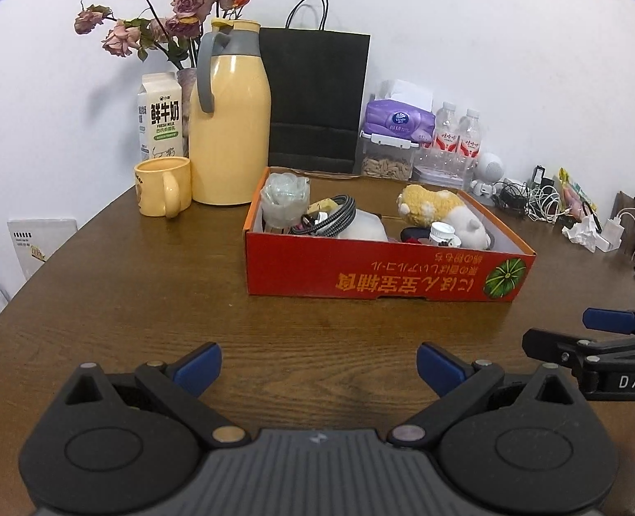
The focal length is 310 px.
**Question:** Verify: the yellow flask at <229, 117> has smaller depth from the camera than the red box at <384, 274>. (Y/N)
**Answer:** N.

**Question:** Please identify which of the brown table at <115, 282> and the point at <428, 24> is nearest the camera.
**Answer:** The brown table at <115, 282>.

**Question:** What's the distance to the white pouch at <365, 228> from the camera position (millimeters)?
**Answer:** About 326 millimeters.

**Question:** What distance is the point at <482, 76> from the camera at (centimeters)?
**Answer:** About 58.6 centimeters.

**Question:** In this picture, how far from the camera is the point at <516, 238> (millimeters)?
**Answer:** About 335 millimeters.

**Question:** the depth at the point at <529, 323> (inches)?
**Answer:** About 11.8 inches.

